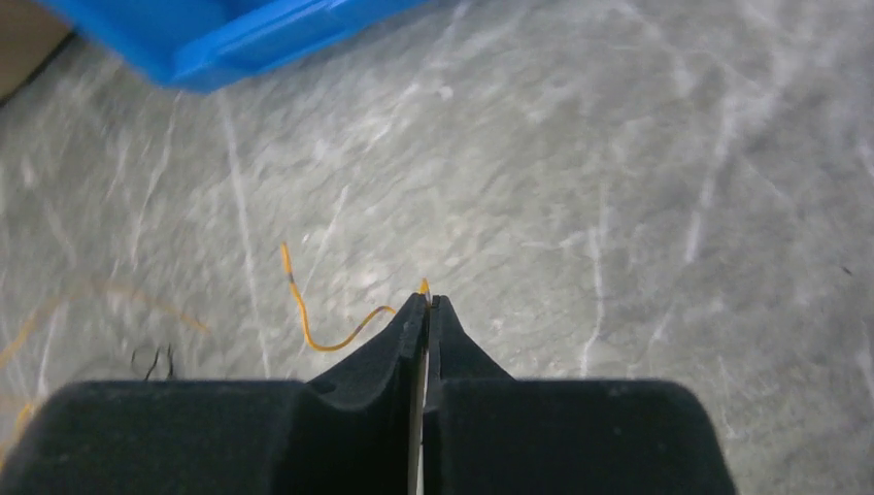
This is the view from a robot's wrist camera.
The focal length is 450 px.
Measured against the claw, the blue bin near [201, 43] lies left.
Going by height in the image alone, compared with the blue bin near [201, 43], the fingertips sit lower.
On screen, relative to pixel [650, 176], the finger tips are lower.
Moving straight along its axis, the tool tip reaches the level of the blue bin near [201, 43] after 6 in.
